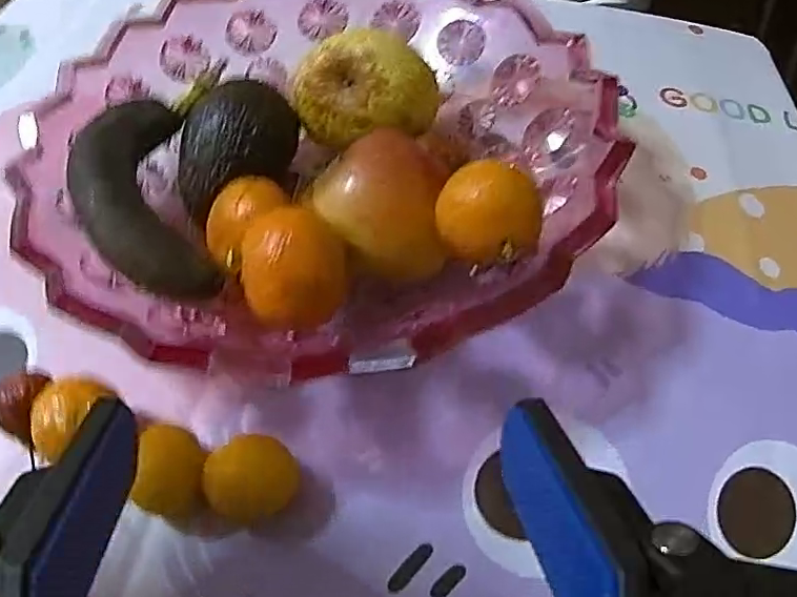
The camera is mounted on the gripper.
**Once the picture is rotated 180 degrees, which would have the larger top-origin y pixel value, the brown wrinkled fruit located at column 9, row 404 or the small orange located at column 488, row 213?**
The small orange.

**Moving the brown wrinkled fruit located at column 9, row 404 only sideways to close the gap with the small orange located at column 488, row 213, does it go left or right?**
Right.

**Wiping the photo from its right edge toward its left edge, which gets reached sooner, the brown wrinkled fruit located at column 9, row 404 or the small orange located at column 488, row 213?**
The small orange.

